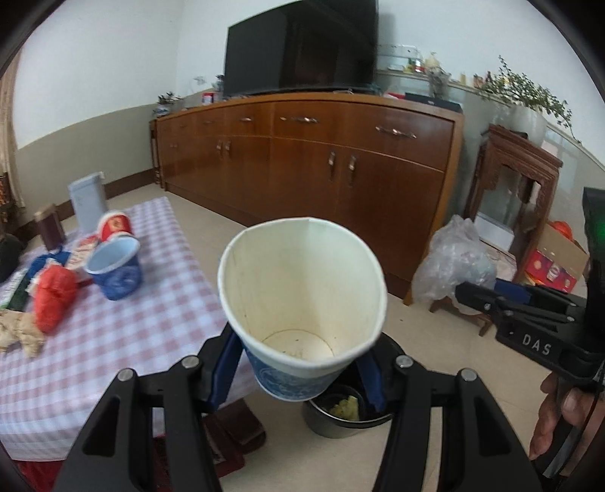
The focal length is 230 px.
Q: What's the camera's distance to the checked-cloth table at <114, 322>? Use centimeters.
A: 19.8 centimeters.
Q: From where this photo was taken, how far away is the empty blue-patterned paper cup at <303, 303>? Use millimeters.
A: Around 131 millimeters.
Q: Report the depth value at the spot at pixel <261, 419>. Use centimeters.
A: About 49.2 centimeters.
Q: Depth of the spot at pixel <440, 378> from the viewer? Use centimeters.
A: Around 6.6 centimeters.
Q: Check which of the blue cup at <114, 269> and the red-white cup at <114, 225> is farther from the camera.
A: The red-white cup is further away.
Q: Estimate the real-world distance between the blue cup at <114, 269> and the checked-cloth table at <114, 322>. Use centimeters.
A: I get 6.1 centimeters.
